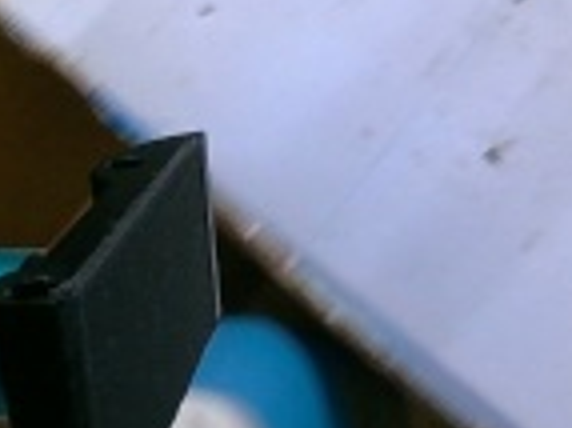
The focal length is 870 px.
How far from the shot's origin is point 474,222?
37.0cm

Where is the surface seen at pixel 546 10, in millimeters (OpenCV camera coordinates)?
(119, -93, 380)

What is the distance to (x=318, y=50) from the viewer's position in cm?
40.5

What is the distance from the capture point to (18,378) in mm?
76

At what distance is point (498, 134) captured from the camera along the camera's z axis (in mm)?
375

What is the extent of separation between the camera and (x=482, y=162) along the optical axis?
1.229 ft

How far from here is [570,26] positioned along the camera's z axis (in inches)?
14.80

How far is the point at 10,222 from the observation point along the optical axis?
379mm

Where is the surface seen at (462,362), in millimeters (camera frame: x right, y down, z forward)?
(74, 62, 360)

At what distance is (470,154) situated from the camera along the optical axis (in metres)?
0.38

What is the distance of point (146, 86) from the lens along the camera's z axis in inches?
16.64

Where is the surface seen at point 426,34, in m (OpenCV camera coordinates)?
(0.065, -0.083, 0.393)
